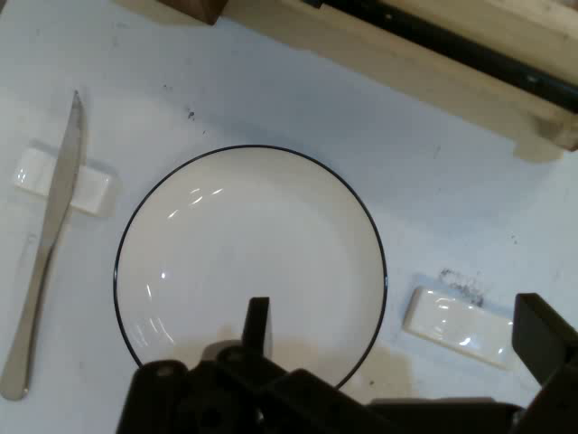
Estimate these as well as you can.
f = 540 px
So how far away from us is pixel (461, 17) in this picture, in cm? 32 cm.
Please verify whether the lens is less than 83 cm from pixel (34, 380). Yep.
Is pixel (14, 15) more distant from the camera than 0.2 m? Yep.
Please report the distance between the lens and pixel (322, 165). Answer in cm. 38 cm.
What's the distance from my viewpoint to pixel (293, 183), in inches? 15 in.
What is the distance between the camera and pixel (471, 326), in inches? 14 in.
